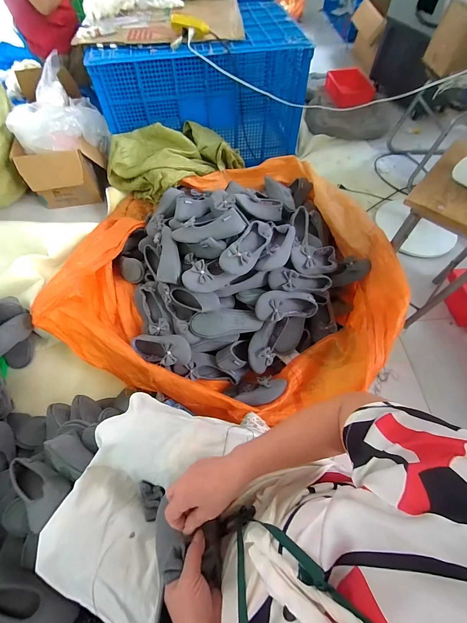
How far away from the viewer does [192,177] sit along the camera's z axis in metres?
1.21

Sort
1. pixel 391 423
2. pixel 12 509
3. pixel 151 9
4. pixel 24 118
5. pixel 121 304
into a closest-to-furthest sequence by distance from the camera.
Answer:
pixel 391 423 < pixel 12 509 < pixel 121 304 < pixel 24 118 < pixel 151 9

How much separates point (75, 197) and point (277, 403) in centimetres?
142.0

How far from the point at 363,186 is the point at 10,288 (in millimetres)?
1883

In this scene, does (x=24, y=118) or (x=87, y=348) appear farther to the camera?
(x=24, y=118)

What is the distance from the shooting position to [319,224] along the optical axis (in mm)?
1127

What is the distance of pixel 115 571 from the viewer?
0.41 m

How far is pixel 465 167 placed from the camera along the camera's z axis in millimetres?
774

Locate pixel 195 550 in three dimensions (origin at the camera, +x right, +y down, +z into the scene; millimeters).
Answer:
(-54, 339, 384)

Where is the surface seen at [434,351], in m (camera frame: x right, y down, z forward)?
(0.894, 0.180, 1.204)

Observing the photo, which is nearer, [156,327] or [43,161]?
[156,327]

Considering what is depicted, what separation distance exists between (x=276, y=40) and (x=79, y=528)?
1.90 metres

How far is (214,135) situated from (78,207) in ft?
2.65

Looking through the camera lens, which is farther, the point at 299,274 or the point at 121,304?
the point at 121,304

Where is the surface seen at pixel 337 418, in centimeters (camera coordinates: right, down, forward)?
(14.6, 15.0, 38.0)

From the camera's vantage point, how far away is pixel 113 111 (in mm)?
1270

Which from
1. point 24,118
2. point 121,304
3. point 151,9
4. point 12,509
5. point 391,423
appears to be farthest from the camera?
point 151,9

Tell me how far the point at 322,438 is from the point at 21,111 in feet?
5.63

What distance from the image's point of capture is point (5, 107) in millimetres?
1239

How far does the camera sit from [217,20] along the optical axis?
129.5cm

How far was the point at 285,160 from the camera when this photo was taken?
1225 mm

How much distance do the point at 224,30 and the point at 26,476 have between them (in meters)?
1.88

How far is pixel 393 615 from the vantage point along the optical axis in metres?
0.16
